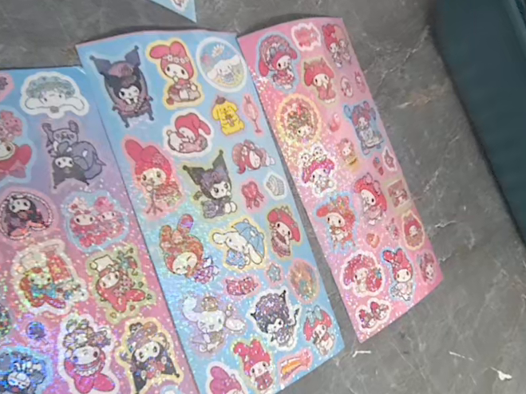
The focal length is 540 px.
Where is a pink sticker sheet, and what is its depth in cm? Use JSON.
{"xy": [314, 95], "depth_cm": 30.3}
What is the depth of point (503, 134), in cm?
38.1
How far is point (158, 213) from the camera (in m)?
0.24
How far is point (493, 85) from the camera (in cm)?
36.8
